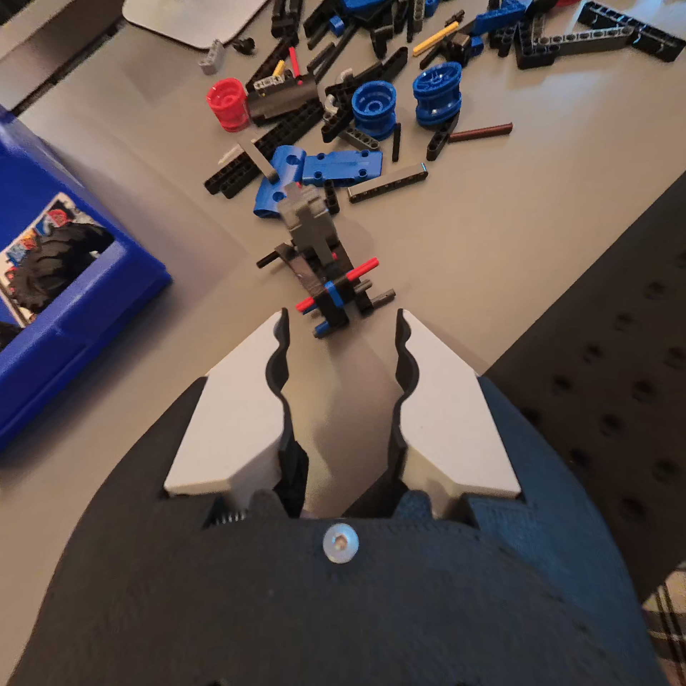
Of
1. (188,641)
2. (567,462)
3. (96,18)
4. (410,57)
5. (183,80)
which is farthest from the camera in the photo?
(96,18)

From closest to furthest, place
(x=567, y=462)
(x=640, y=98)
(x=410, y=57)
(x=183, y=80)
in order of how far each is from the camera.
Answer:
(x=567, y=462), (x=640, y=98), (x=410, y=57), (x=183, y=80)

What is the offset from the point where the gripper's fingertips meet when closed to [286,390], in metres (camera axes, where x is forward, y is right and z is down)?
(0.026, -0.035, 0.045)

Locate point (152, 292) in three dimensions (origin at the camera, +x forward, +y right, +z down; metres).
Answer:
(0.204, -0.135, -0.036)

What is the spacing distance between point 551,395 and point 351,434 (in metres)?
0.10

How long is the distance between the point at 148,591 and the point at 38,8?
0.65m

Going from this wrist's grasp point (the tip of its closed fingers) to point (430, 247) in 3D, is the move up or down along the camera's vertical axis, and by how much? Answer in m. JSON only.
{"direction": "up", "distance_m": 0.045}

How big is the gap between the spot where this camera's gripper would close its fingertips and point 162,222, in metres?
0.18

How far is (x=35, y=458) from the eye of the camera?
0.20 m

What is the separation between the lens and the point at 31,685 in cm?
3.8

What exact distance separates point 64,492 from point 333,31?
40.9 cm

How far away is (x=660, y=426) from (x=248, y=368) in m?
0.17

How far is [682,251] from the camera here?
5.48 inches

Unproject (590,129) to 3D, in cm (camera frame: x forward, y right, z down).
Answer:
(18.4, 15.9, -13.7)

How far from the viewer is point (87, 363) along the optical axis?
204mm

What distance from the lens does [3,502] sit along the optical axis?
19.1 centimetres

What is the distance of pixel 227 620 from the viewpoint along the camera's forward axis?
41mm

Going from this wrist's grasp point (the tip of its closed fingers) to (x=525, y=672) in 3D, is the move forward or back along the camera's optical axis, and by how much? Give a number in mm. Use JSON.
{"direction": "back", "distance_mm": 115}

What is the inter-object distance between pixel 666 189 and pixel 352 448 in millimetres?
234

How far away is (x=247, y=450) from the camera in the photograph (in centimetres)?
6.9

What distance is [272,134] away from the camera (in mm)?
225

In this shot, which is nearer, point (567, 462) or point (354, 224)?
point (567, 462)

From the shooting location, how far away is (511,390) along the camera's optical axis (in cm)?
14.0

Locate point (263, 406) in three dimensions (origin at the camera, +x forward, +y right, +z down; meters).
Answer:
(0.081, -0.022, 0.018)

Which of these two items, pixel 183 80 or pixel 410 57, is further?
pixel 183 80

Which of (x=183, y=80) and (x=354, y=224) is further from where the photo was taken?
(x=183, y=80)

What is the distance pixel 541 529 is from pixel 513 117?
0.25 meters
